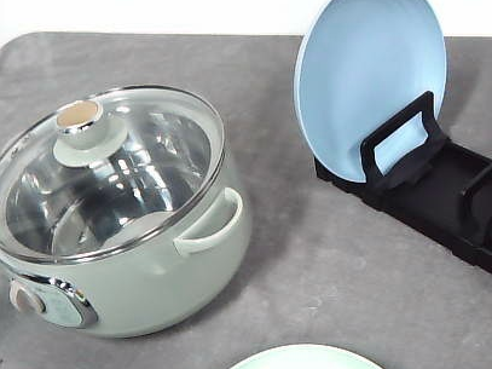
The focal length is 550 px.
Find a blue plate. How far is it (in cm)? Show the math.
Location: (371, 53)
Endpoints: (304, 131), (433, 11)
Apparent size = √((433 - 304)² + (131 - 11)²) = 176 px
Actual size ≈ 18.8 cm
Depth = focal length · actual size / apparent size = 550 · 18.8 / 176 = 58.8 cm
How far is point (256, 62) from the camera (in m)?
0.824
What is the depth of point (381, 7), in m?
0.550
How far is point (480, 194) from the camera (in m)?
0.559
